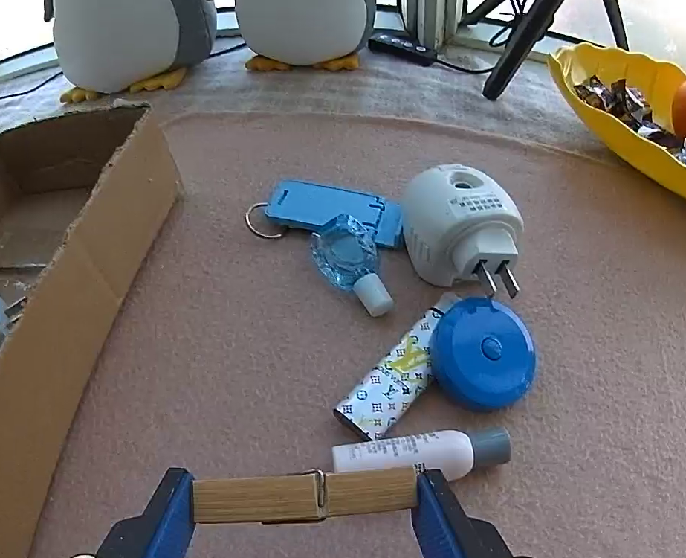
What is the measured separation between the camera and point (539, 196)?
272 mm

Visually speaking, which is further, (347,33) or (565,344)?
(347,33)

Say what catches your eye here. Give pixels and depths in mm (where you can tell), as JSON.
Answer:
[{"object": "pink felt table cover", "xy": [634, 512], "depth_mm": 152}, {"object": "grey cap", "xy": [490, 448], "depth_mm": 161}, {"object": "wire spring", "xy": [320, 495]}]

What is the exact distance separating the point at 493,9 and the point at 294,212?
1.029 feet

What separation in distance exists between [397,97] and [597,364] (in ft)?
0.839

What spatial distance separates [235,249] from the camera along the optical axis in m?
0.248

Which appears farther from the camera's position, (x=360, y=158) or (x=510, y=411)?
(x=360, y=158)

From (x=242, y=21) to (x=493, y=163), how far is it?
25.4 cm

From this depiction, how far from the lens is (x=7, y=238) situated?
264mm

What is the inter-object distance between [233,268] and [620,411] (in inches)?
8.26

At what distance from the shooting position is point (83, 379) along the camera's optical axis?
0.619 ft

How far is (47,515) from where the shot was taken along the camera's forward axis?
15.5cm

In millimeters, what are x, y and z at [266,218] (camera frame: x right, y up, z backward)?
(-44, 36, -263)

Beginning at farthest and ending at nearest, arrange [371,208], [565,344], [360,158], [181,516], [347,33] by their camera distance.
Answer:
[347,33] > [360,158] > [371,208] > [565,344] > [181,516]

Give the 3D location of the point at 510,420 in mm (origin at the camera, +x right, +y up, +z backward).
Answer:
(74, -59, -183)

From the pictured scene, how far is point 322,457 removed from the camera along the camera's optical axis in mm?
175

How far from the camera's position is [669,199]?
278 millimetres

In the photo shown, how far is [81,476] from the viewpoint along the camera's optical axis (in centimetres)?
16.8
